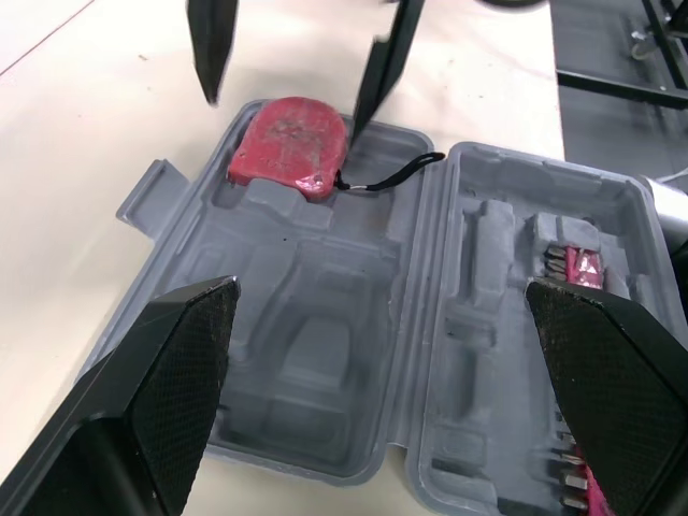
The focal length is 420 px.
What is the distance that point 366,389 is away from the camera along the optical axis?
176mm

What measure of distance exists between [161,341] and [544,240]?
20.4 cm

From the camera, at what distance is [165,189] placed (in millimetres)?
211

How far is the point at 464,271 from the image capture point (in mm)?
209

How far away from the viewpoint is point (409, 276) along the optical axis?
0.661ft

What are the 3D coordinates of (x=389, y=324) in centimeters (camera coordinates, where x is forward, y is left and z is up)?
(19.1, -2.1, -3.1)

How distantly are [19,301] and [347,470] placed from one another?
172 millimetres

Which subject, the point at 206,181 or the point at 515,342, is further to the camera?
the point at 206,181

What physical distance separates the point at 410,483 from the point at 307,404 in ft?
0.163

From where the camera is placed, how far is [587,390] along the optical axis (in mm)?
78

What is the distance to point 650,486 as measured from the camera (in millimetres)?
62

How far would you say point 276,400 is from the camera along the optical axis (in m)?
0.173

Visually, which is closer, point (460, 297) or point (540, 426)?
point (540, 426)

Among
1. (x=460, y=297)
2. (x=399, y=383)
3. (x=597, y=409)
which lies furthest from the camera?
(x=460, y=297)

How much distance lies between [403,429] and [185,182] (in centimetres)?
16.1

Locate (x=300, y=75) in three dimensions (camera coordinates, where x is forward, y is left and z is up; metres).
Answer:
(0.322, 0.033, 0.138)

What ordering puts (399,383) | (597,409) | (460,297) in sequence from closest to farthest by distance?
(597,409)
(399,383)
(460,297)

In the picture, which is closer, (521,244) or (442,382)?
(442,382)

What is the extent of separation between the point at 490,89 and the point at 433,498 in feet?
0.960

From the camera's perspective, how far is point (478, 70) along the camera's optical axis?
342mm

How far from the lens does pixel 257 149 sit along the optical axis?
0.793 feet

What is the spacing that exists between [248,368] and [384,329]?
6.2cm

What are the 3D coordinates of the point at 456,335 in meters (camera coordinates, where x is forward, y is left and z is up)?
(0.192, -0.051, -0.036)
